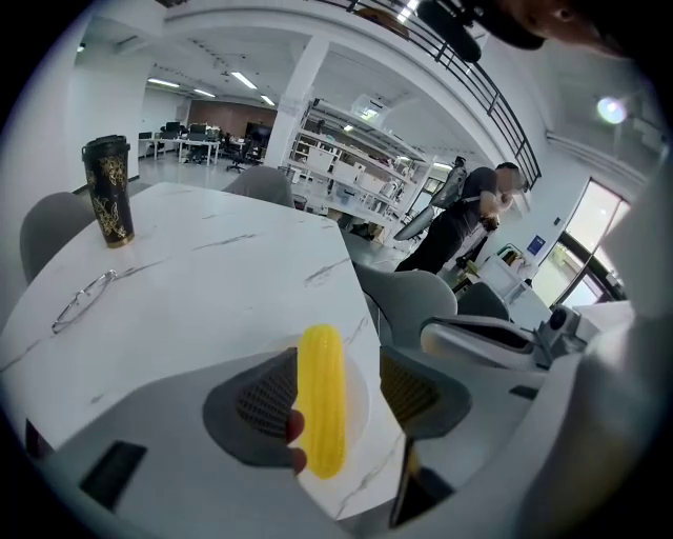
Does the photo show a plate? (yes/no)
Yes.
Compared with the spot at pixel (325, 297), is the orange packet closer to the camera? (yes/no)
There isn't an orange packet in this view.
